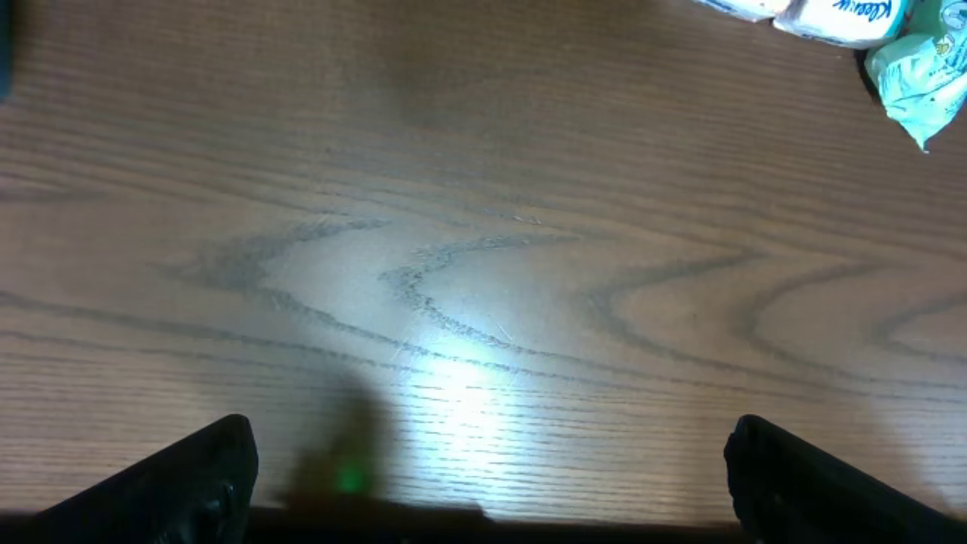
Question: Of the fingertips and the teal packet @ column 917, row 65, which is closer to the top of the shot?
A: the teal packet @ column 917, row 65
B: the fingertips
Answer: A: the teal packet @ column 917, row 65

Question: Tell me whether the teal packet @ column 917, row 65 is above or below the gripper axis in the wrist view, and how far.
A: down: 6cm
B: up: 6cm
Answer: B: up: 6cm

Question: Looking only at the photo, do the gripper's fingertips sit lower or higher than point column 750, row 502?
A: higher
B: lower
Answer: A: higher

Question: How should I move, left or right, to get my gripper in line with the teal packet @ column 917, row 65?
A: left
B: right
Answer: B: right

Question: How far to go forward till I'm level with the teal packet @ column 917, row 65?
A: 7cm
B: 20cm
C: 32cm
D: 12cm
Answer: B: 20cm

